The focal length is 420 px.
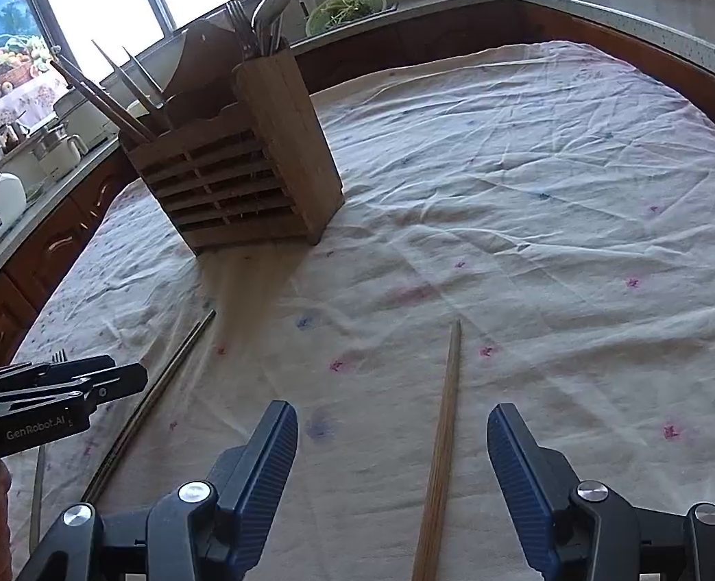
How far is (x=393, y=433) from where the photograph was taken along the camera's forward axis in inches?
6.80

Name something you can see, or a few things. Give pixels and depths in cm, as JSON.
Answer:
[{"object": "bamboo stick", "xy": [439, 468], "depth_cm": 15.2}]

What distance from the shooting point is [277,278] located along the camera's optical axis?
0.953 ft

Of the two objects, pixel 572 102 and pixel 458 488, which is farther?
pixel 572 102

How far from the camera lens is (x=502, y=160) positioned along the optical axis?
29.9cm

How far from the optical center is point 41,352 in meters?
0.37

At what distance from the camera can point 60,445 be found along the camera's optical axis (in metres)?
0.25

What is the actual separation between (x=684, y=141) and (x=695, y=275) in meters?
0.15

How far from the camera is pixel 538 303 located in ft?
0.63

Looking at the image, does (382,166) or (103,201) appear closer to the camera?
(382,166)

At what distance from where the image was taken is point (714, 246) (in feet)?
0.54

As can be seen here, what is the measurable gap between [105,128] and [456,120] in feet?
5.55

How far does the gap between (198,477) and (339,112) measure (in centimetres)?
45.9

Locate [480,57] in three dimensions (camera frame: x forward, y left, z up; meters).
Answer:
(0.479, -0.156, 0.309)

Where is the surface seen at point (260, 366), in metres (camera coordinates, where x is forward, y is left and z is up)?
(0.233, 0.055, -0.043)

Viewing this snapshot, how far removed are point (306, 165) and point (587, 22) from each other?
2.025ft

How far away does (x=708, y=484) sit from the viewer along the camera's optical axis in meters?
0.10

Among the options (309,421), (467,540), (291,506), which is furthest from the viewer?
(309,421)
